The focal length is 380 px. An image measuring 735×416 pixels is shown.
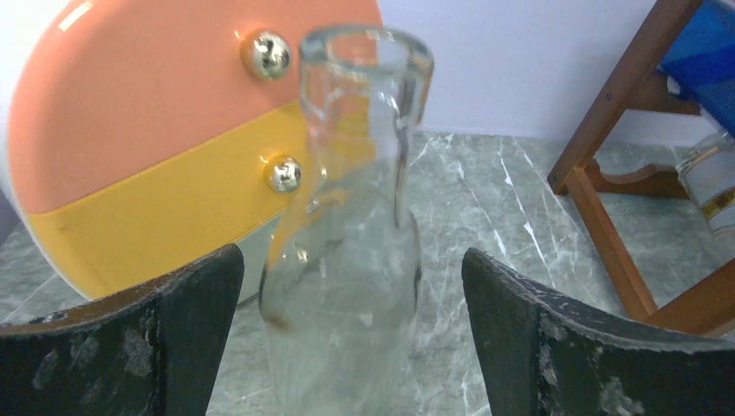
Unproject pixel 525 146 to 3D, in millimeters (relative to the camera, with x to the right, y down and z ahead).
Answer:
(214, -86, 501)

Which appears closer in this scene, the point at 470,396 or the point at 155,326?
the point at 155,326

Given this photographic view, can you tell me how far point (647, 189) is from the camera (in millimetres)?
444

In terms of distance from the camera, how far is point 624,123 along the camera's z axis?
0.511m

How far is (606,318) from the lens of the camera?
8.1 centimetres

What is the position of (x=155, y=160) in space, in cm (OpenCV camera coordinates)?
(-9.4, -2.2, 16.5)

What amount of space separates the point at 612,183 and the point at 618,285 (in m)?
0.161

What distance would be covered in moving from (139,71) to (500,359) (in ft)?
0.530

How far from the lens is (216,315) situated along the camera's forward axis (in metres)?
0.123

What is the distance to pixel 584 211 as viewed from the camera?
1.269ft

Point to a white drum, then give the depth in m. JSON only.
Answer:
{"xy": [148, 130], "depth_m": 0.156}

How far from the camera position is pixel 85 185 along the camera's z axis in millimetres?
149

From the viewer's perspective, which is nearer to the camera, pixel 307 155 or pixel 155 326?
pixel 155 326

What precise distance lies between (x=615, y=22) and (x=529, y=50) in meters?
0.094

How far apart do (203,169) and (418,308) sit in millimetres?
212

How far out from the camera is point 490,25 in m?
0.411

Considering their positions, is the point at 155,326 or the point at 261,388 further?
the point at 261,388

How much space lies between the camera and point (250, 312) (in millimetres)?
309

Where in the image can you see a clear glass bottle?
(347, 287)
